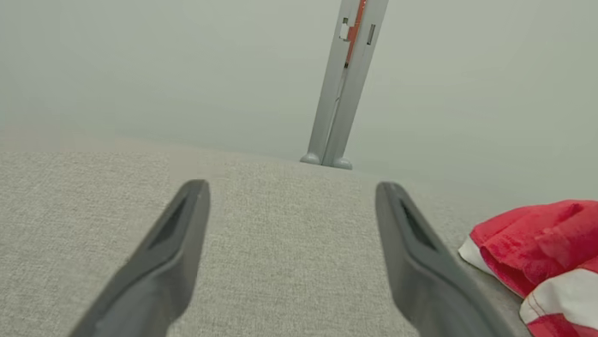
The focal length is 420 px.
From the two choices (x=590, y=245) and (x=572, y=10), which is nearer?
(x=590, y=245)

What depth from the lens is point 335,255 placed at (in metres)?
0.33

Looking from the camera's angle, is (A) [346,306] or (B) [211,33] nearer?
(A) [346,306]

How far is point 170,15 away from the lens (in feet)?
2.28

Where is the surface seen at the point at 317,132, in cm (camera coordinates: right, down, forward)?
(3.6, -7.0, 81.4)

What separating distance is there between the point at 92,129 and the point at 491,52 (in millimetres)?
746

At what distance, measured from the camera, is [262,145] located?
812 millimetres

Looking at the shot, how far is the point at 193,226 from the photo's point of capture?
0.09 meters

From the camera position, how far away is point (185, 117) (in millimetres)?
774

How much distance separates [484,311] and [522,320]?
0.28m

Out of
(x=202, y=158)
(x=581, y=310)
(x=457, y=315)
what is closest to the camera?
(x=457, y=315)

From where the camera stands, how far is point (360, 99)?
792 mm

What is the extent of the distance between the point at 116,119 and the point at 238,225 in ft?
1.74

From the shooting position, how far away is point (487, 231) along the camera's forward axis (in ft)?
1.13

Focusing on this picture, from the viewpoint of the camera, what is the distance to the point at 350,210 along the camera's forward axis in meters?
0.40

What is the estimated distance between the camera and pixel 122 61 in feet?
2.35

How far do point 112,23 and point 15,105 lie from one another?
242 mm

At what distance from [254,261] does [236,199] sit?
0.283ft

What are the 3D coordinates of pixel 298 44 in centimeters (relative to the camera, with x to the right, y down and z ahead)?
(0.0, -21.7, 73.5)

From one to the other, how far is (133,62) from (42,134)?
12.79 inches

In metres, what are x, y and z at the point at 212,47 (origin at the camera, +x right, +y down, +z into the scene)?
(-0.149, -0.210, 0.723)

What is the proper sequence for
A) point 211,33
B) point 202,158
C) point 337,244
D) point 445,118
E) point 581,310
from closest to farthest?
1. point 581,310
2. point 337,244
3. point 202,158
4. point 211,33
5. point 445,118

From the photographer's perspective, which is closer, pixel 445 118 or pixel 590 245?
pixel 590 245
